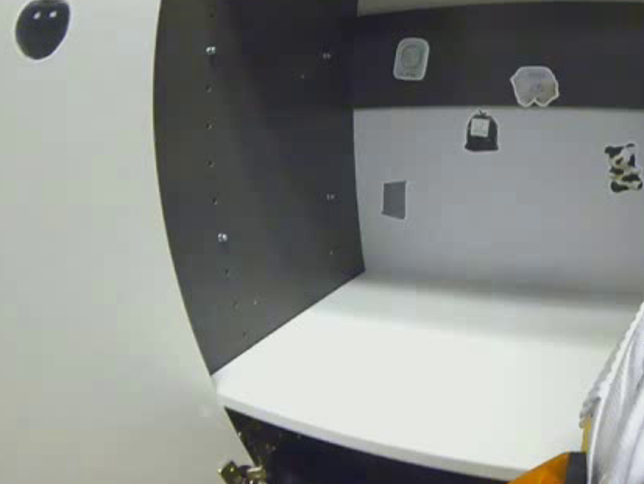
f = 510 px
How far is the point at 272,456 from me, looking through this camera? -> The camera is 432 mm from the point at 272,456.
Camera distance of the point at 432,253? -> I'd estimate 537 mm.
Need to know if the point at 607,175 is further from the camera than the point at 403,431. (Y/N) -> Y
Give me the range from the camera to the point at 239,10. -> It's 385 mm away.
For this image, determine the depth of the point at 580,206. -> Estimated at 424 mm.
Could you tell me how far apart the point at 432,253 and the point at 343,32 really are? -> About 294 mm apart.
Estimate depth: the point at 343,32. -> It's 506 mm away.
